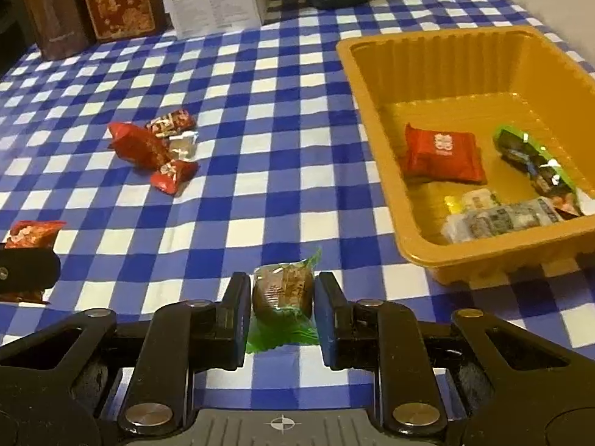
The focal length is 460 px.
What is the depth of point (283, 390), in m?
0.24
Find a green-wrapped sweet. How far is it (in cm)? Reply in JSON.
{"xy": [284, 292], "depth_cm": 13.1}
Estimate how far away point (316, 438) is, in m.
0.05
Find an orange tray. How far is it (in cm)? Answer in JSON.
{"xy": [429, 50], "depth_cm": 41.6}
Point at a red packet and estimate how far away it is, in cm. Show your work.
Pixel: (442, 154)
Edges: (442, 181), (447, 131)
Size in the image = √((447 - 442)² + (181 - 131)²) = 50 px
True size ≈ 3.9 cm
Distance from the camera = focal length × true size / size in the image = 460 × 3.9 / 50 = 35.9 cm
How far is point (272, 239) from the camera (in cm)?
33.0
